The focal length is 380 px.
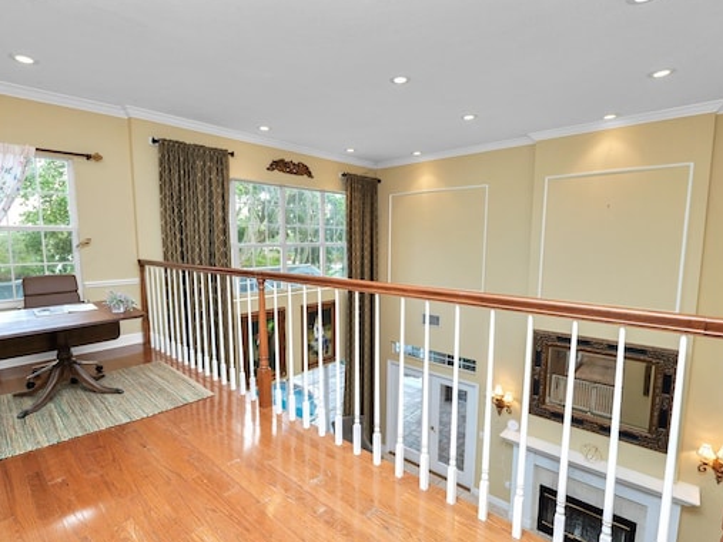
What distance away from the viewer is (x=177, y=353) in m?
3.48

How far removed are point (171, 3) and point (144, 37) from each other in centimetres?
50

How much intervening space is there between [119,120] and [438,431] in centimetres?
619

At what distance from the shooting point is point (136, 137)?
380 cm

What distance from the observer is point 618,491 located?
14.5 ft

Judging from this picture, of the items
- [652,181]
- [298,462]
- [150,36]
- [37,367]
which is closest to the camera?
[298,462]

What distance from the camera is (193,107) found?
3.79 m

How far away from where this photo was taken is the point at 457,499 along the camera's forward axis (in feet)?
5.70

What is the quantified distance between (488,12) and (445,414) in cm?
586

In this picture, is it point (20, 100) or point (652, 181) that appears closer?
point (20, 100)

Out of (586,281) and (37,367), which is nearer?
(37,367)

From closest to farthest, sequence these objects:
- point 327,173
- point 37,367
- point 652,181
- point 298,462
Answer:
point 298,462 → point 37,367 → point 652,181 → point 327,173

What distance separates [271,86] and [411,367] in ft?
15.9

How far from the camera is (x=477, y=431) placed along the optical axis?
19.0 feet

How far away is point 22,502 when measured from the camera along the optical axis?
1.55m

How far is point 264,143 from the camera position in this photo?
5125mm

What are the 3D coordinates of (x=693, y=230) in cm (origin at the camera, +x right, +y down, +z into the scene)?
(338, -41, 421)

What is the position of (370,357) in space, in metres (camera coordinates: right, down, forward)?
(0.13, 1.58, 6.90)

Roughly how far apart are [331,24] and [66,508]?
2936 millimetres

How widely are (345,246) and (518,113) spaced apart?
10.8 feet

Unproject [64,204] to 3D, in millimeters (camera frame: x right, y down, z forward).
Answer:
(-2865, -639, 3455)

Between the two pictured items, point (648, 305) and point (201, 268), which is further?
point (648, 305)

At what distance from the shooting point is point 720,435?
4.11 metres
